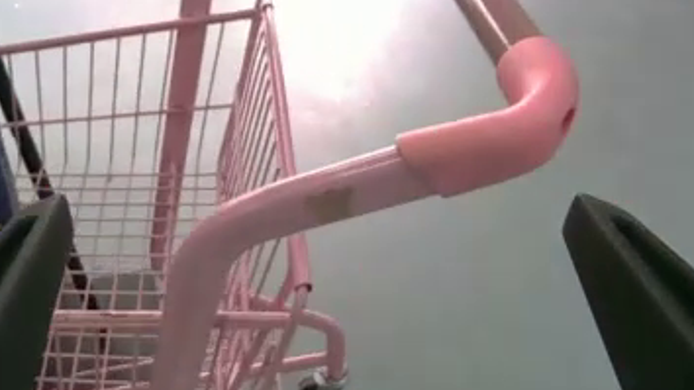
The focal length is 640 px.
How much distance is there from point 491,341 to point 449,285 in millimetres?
144

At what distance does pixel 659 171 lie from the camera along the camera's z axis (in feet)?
5.457

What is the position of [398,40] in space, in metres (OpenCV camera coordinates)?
(0.156, -0.494, 2.132)

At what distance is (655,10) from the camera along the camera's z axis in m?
2.196

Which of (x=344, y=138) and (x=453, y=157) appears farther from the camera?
(x=344, y=138)

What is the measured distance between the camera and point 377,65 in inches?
79.44

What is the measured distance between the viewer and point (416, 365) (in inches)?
46.86

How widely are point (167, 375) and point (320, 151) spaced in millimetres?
1378

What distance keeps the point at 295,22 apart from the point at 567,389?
1490mm

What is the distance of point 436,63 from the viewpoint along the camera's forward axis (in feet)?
6.660

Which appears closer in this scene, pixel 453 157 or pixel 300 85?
pixel 453 157

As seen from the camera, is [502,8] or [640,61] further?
[640,61]

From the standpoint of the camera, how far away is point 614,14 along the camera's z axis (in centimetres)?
217.1

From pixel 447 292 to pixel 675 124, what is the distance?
893 millimetres

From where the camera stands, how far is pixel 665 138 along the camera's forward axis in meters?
1.757

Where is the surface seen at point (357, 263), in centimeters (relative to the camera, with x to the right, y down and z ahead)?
(1.8, 14.3, 134.2)

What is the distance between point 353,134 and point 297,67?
0.346m

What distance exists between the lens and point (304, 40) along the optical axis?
2.126 meters

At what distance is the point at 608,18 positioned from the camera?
2162 millimetres

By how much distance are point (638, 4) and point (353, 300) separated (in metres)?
1.537

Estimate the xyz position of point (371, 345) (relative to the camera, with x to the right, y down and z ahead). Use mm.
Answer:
(43, 284, 1211)
